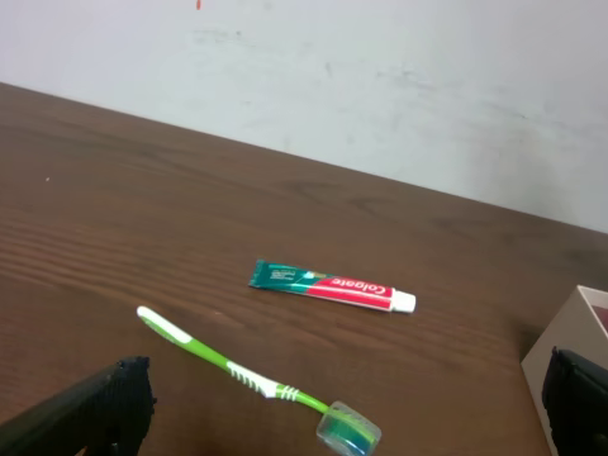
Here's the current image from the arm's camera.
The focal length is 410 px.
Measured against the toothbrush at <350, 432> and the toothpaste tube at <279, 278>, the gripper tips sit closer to the toothbrush.
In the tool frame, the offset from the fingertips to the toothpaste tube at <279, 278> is 0.053 m left, 0.125 m down and 0.235 m forward.
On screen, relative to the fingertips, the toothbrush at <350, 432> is lower.
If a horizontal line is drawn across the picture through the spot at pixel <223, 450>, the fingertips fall above it.
